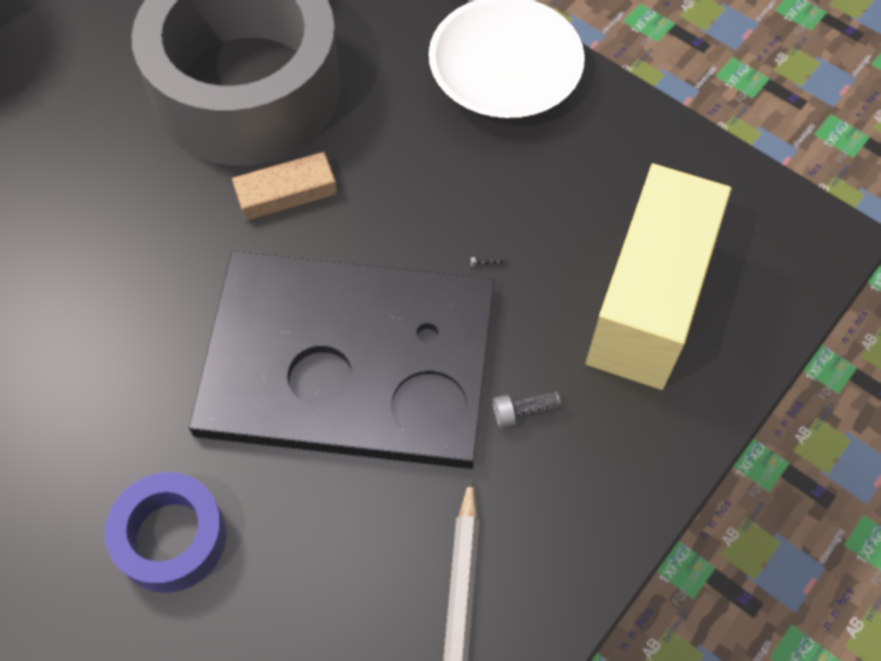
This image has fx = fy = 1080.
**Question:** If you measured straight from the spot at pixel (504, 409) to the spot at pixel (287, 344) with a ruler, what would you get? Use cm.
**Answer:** 11.2 centimetres.

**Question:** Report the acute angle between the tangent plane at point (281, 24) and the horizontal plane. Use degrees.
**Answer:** 90°.

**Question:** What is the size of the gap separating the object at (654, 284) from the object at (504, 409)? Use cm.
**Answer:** 2.5 centimetres.

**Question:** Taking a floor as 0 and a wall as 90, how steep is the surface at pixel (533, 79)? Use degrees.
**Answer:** 0°.

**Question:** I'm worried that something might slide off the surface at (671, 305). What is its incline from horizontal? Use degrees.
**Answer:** 0°.

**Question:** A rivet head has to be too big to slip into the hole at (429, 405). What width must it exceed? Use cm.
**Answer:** 3.6 centimetres.

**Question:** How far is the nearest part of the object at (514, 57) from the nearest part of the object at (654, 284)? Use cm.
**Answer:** 7.6 centimetres.

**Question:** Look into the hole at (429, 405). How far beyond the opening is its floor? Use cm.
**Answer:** 0.4 centimetres.

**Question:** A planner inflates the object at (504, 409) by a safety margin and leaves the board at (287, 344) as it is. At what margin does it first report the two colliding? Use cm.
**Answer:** 0.6 centimetres.

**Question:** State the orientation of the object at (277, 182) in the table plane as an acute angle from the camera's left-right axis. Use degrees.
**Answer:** 20°.

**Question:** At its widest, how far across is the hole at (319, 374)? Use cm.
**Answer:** 3.2 centimetres.

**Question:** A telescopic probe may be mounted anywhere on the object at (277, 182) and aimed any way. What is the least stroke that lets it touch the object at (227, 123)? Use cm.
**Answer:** 1.3 centimetres.

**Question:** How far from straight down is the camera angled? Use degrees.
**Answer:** 27°.

